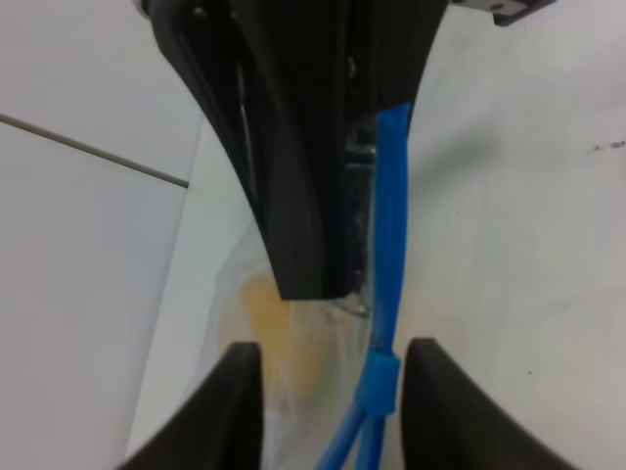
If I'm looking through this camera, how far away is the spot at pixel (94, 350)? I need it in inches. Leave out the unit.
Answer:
20.6
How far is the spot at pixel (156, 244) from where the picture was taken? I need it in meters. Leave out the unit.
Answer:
0.572
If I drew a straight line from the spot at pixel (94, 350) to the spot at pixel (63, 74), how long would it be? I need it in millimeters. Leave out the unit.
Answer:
243
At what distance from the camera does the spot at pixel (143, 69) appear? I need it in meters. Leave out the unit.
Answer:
0.579
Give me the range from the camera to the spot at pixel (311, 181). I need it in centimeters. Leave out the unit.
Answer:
11.6
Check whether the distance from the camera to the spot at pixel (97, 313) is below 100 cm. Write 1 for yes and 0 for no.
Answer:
1
